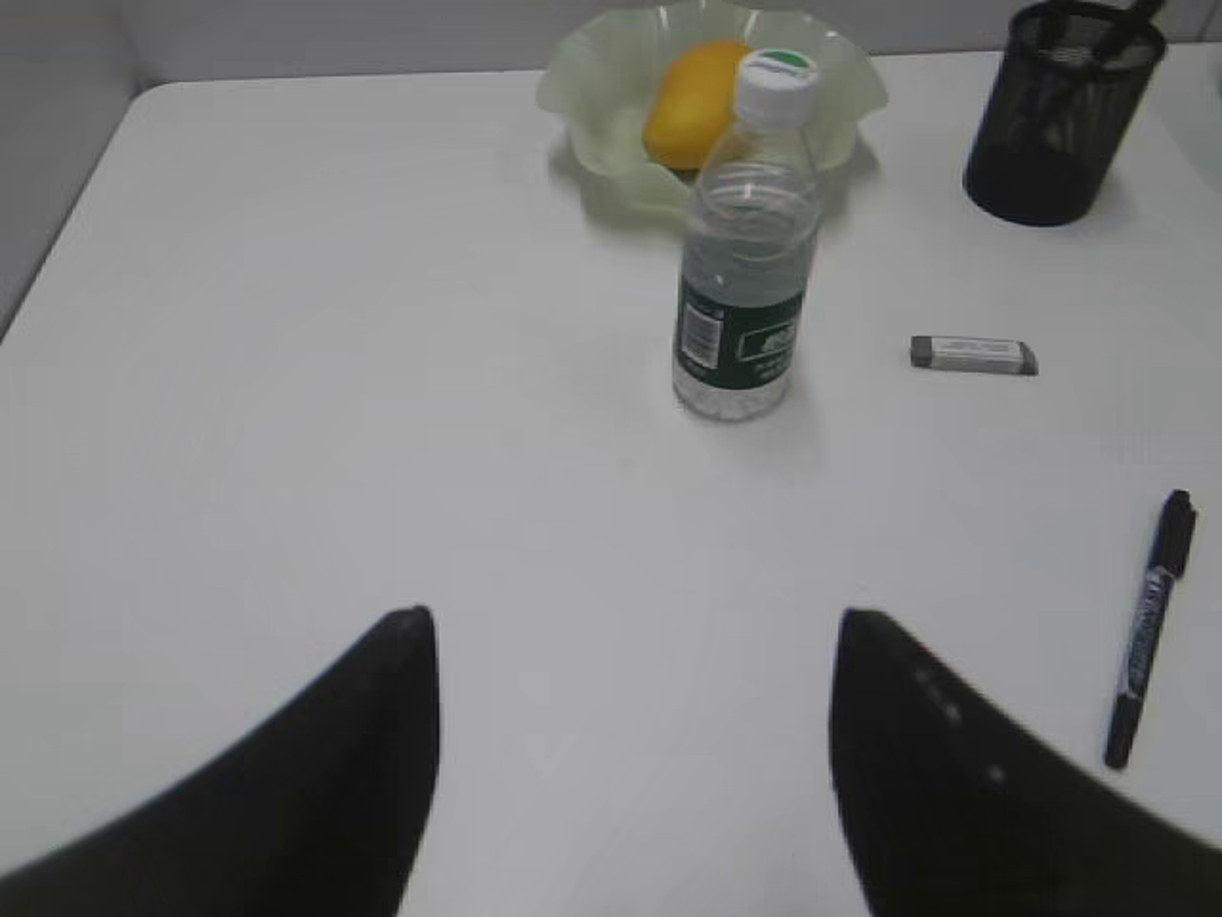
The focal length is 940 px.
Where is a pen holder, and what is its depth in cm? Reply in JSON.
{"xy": [1062, 104], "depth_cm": 50.6}
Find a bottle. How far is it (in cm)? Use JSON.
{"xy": [757, 209], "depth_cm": 37.6}
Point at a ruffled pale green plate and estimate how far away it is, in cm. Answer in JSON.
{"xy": [604, 75], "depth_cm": 62.1}
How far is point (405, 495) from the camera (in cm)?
43.5
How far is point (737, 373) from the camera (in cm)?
43.5
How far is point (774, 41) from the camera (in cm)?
62.8
